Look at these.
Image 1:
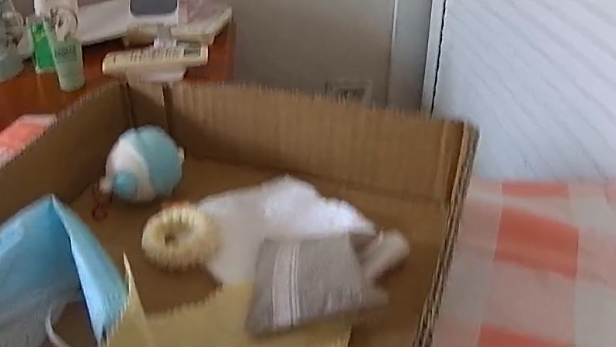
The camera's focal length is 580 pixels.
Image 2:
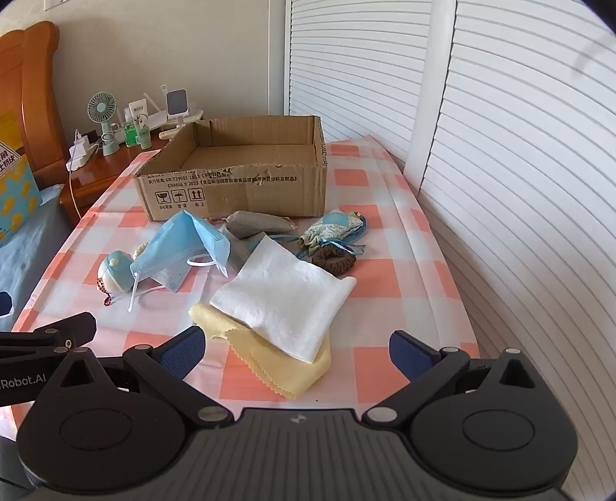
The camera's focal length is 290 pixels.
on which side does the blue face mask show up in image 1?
left
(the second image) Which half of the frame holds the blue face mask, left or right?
left
